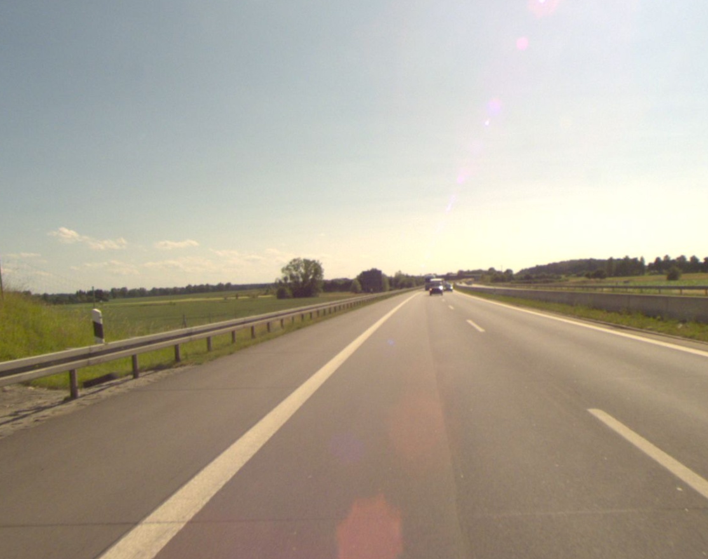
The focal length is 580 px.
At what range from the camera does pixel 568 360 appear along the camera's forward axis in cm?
1148

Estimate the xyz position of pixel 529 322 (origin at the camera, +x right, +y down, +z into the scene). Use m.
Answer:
(7.02, 1.69, 22.04)

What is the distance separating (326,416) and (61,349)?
11419 millimetres

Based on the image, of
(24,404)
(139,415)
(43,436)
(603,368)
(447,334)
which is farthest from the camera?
(447,334)

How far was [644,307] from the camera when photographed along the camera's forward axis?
64.8 feet

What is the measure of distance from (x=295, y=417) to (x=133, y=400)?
3.04m

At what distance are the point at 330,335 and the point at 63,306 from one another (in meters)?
9.41

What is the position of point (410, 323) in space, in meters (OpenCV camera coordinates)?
(2.53, 1.84, 23.80)

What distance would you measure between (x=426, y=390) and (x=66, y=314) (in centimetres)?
1487

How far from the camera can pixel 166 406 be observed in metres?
8.82

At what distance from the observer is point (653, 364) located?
10.5 meters

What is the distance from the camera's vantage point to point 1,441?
754cm

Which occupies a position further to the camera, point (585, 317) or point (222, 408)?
point (585, 317)

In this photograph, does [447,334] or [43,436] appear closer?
[43,436]

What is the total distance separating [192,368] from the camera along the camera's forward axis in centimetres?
1305

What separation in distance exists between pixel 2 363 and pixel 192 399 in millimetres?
7272

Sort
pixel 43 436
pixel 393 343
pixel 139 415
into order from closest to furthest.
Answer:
1. pixel 43 436
2. pixel 139 415
3. pixel 393 343

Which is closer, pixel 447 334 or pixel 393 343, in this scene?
pixel 393 343

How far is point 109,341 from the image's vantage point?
20577 mm

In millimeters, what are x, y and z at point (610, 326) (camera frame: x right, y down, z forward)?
(9016, 1633, 19135)

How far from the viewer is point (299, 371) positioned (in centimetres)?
1169

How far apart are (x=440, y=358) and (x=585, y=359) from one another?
3045mm

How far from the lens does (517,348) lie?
547 inches
